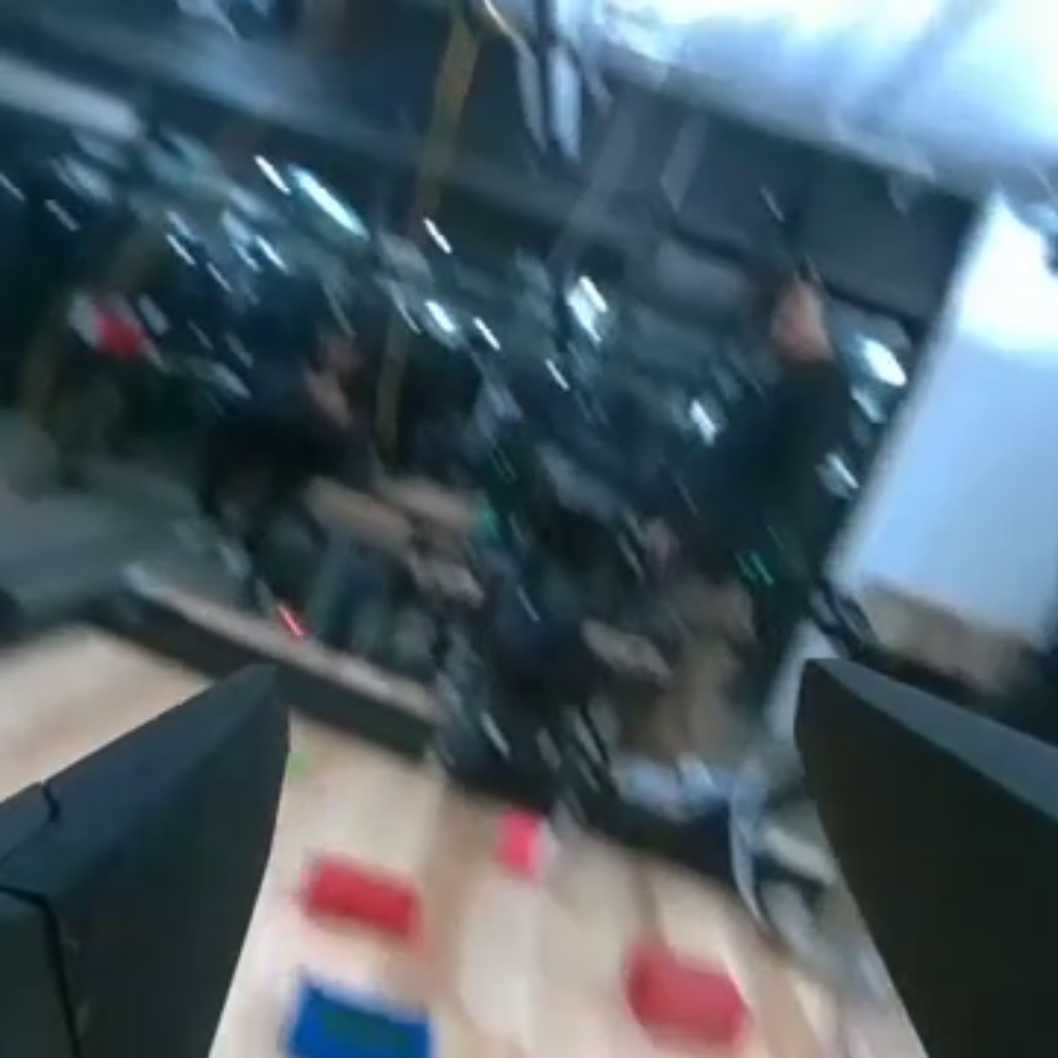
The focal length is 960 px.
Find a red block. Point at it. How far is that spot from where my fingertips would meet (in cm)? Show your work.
Where the fingertips would meet: pixel (559, 705), depth: about 11.0 cm
Red block: pixel (351, 894), depth: about 50.3 cm
Ahead = object depth - fingertip depth = 50.3 - 11.0 = 39.3 cm
Right of the fingertips: about -7.4 cm
Down from the fingertips: about 17.0 cm
Straight-line distance = sqrt(ahead^2 + right^2 + down^2) = sqrt(39.3^2 + (-7.4)^2 + 17.0^2) = 43.5 cm
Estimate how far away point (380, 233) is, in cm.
429.3
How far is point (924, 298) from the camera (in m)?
4.233
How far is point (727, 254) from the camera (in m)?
4.071
